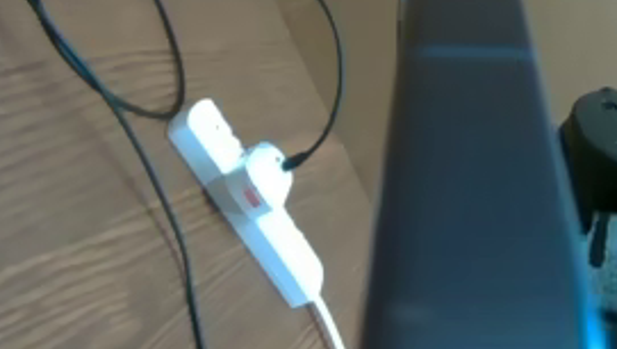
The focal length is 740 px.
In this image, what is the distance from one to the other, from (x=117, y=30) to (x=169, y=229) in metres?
0.174

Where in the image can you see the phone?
(479, 240)

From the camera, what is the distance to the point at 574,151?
0.225m

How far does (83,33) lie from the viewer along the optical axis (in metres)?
0.588

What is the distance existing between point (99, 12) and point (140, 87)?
0.066 m

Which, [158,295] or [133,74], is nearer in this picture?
[158,295]

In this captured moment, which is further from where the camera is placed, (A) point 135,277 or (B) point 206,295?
(B) point 206,295

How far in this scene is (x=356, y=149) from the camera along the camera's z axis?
39.73 inches

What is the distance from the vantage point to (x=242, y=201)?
63.5cm

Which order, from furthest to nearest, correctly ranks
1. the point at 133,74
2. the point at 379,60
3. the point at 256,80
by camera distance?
the point at 379,60 → the point at 256,80 → the point at 133,74

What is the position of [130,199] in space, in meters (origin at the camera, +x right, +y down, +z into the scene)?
(-0.126, 0.019, 0.556)

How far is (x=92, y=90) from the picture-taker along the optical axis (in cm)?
56.9

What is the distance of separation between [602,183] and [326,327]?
0.537 m

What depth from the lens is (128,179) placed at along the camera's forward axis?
0.563 meters

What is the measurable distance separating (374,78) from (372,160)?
110mm

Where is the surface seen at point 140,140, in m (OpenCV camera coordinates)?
(-0.128, -0.026, 0.594)

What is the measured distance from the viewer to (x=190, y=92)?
69.4 centimetres

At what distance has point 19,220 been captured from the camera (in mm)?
456
